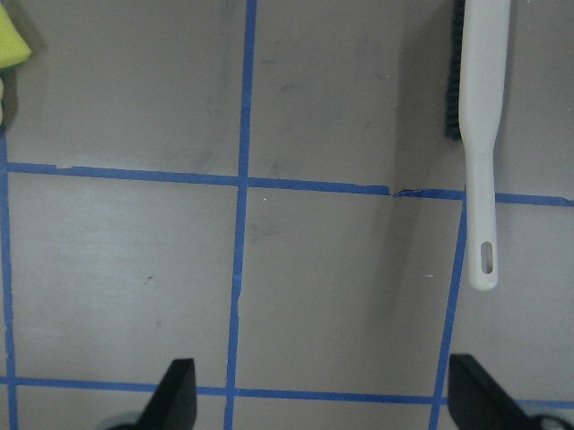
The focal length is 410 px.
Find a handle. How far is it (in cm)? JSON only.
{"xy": [481, 246], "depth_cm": 37.2}
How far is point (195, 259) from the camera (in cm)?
44.2
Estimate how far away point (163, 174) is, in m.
0.425
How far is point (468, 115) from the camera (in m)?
0.377
